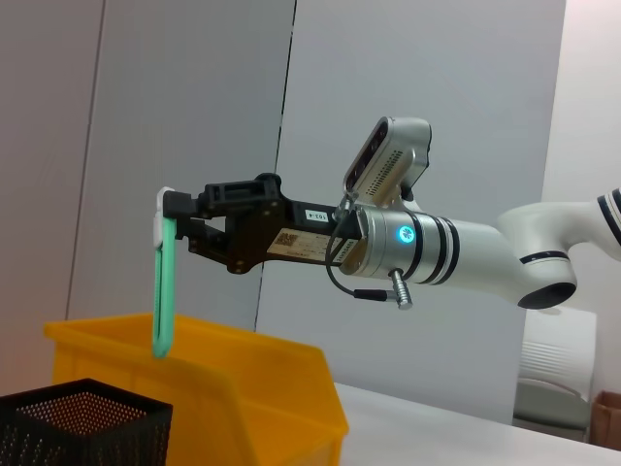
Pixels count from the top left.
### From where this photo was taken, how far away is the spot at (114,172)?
0.625 m

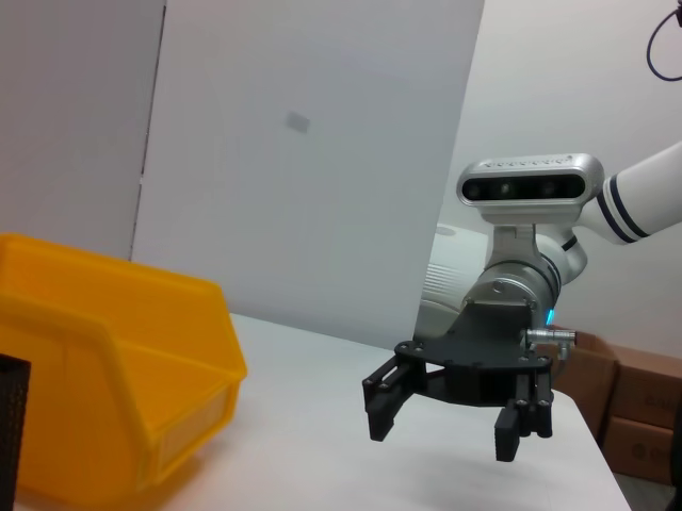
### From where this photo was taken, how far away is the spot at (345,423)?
0.575 m

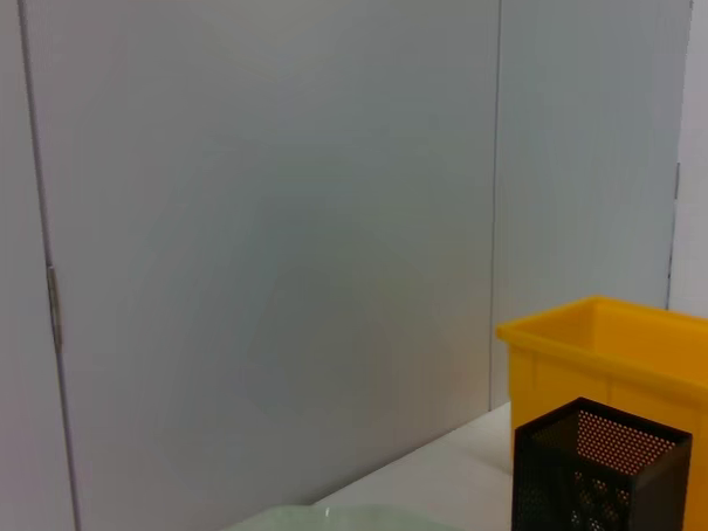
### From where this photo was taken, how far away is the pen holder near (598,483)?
0.377 m

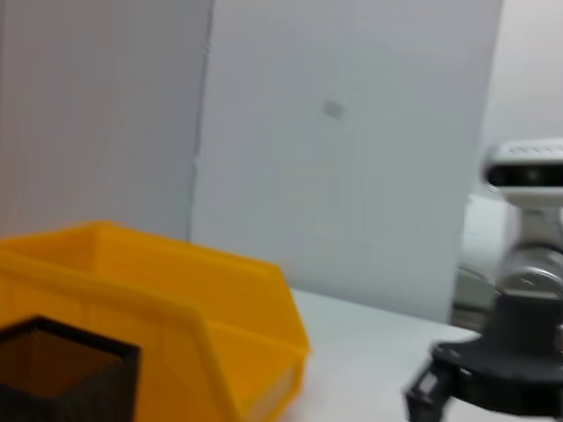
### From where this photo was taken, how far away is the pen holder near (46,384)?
0.334 m

